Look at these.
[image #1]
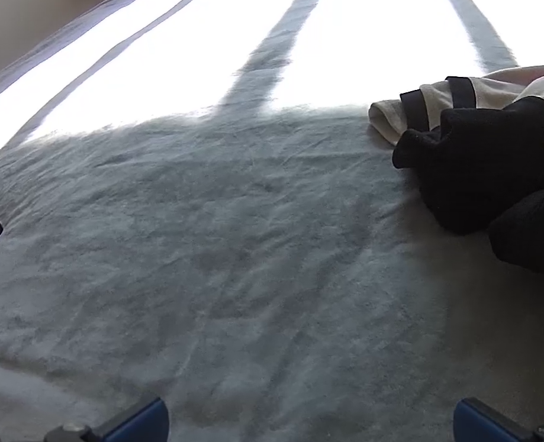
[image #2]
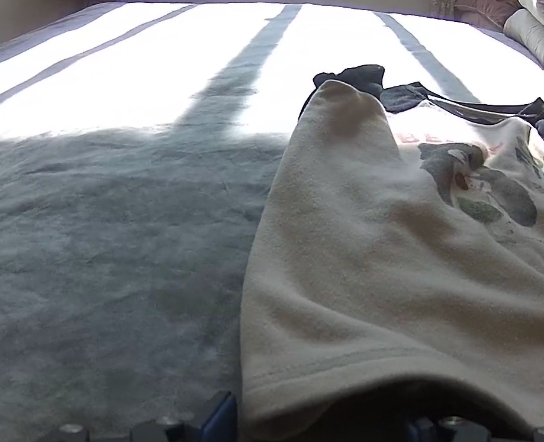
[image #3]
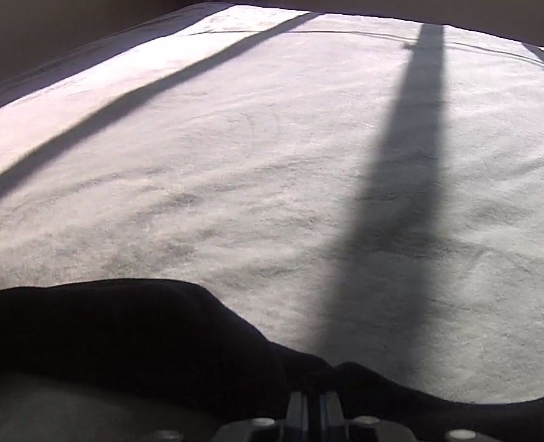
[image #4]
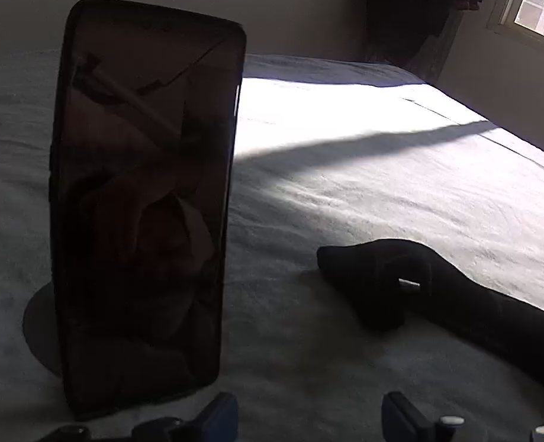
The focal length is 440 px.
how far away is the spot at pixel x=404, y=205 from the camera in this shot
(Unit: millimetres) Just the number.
430
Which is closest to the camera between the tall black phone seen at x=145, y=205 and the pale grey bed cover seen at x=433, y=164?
tall black phone
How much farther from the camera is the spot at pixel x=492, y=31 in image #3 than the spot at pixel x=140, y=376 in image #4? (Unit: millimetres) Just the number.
1703
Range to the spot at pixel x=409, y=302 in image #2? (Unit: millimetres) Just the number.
176
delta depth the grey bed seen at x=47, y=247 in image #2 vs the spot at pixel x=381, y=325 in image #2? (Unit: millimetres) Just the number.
70
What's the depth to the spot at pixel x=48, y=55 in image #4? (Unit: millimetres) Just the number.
603
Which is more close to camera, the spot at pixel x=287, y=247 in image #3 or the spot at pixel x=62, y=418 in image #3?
spot at pixel x=62, y=418 in image #3
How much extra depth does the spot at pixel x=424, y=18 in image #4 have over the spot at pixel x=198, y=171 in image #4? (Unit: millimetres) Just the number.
1776
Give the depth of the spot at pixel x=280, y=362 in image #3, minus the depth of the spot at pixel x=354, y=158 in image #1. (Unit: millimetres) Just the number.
-178
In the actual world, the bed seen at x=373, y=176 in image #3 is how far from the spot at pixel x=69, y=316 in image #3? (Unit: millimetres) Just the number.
233
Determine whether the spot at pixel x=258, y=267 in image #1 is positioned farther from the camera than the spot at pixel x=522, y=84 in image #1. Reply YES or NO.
NO
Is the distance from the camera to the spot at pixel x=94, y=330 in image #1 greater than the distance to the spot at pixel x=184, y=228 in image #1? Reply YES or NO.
NO
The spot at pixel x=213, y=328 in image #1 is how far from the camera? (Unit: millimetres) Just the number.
242
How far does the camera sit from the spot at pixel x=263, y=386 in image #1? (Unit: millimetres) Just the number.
207
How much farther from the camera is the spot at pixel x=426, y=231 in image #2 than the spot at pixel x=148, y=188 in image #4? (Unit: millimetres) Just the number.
62
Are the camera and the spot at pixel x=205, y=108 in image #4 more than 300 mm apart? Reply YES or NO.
NO
